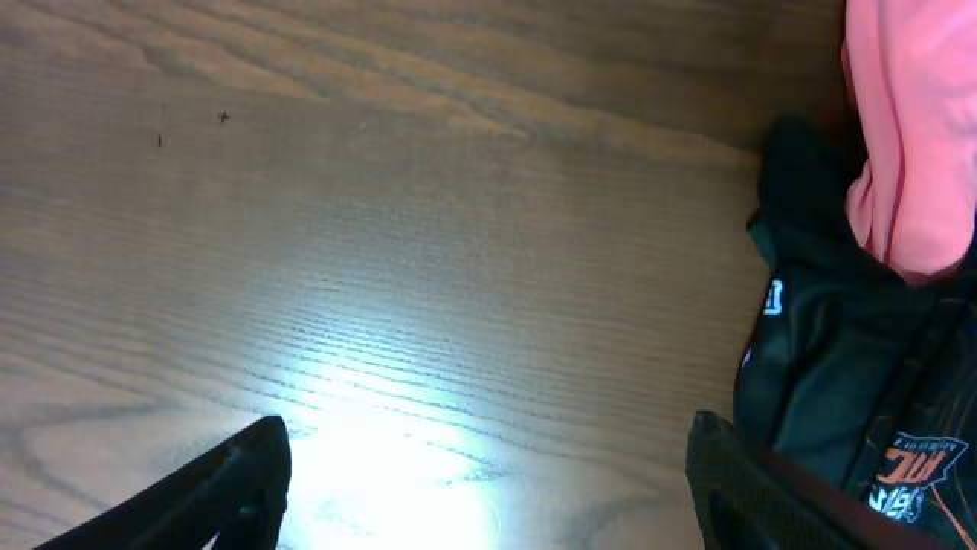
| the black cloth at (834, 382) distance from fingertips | 20.8 cm |
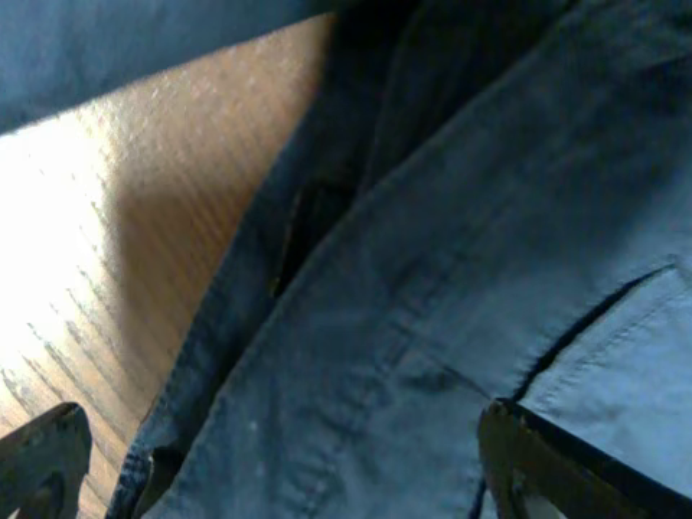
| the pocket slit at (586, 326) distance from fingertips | 14.0 cm |
